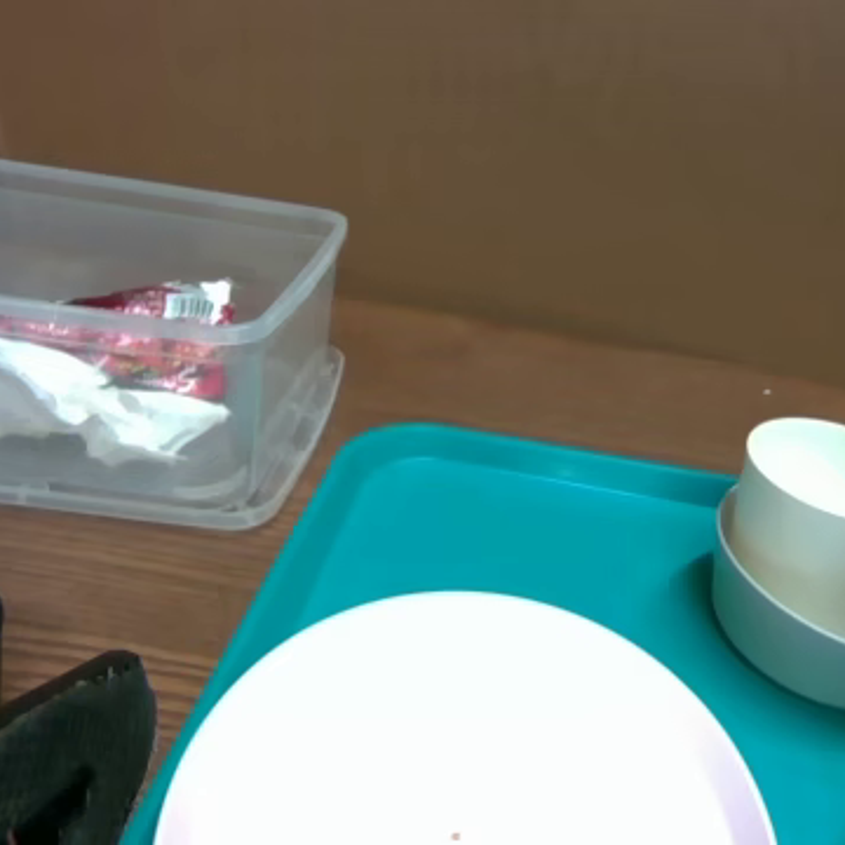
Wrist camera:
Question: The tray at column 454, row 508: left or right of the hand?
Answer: Hmm, left.

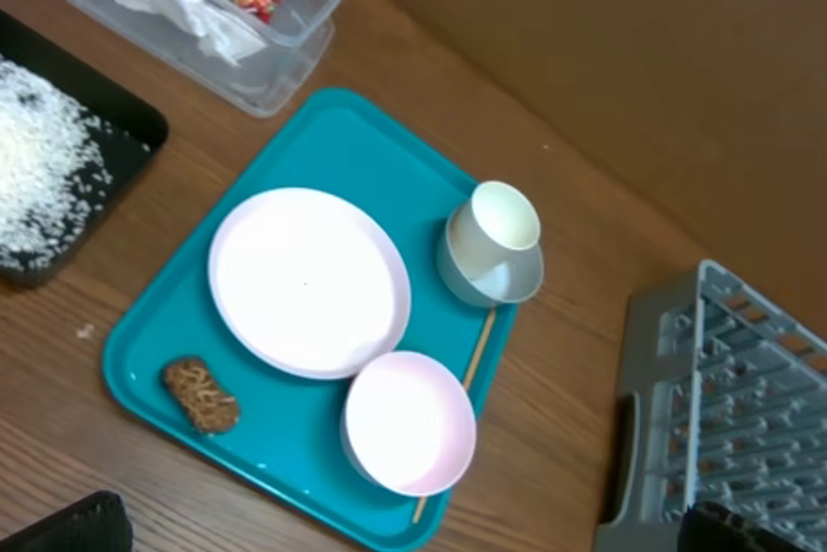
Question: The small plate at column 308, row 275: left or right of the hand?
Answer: Hmm, left.

